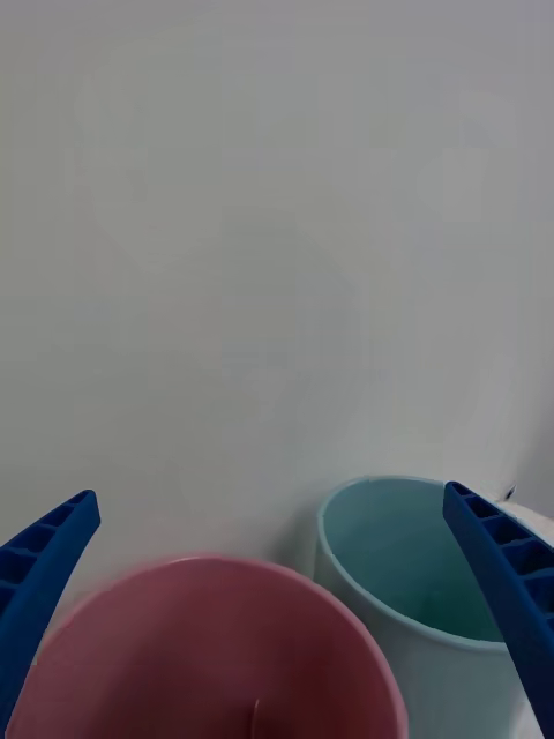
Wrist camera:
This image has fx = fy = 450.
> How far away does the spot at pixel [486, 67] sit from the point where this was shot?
32cm
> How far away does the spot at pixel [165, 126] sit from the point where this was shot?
19cm
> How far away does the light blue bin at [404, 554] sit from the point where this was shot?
40cm
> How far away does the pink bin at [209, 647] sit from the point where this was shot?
28cm
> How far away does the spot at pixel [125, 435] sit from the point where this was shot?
23cm
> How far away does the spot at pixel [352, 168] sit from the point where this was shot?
27cm
